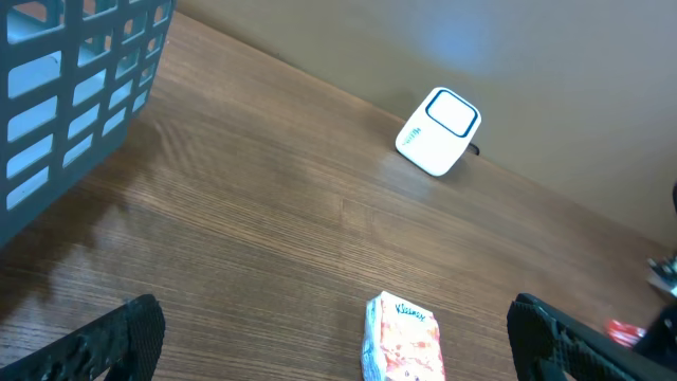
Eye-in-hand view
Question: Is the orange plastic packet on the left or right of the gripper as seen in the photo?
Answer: right

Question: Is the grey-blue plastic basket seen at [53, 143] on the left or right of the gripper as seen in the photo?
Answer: left

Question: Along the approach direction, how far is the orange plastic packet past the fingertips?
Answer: ~0.096 m

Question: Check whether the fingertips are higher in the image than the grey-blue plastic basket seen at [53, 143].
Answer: no

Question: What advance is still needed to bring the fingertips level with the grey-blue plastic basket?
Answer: ~0.091 m

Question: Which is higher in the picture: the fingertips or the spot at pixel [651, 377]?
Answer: the fingertips

